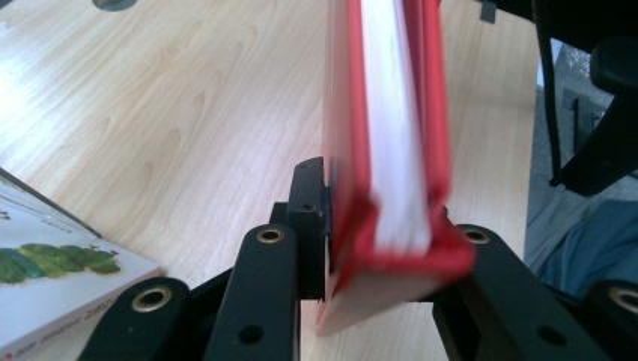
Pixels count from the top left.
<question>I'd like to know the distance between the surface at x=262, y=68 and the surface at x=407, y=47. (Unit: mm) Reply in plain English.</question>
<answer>Close to 328 mm.</answer>
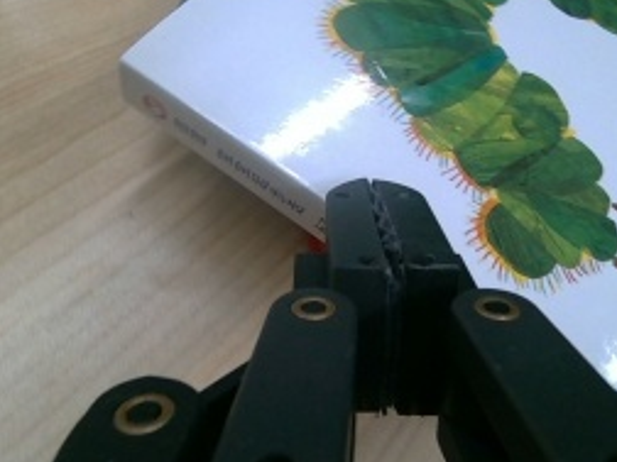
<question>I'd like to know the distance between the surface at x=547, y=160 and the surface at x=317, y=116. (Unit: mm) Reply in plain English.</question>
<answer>Close to 56 mm.</answer>
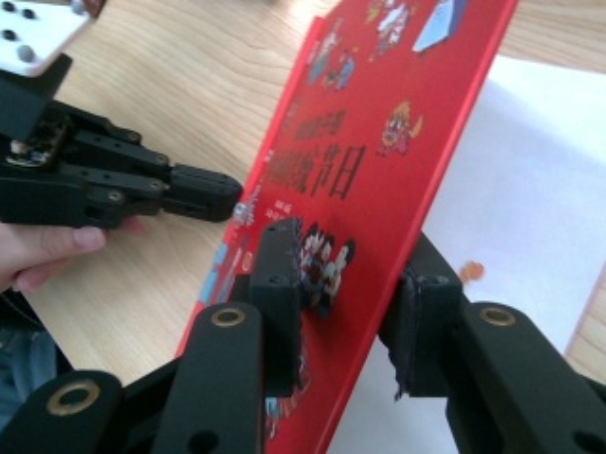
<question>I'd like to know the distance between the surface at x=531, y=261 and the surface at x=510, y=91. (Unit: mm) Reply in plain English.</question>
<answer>Close to 82 mm.</answer>
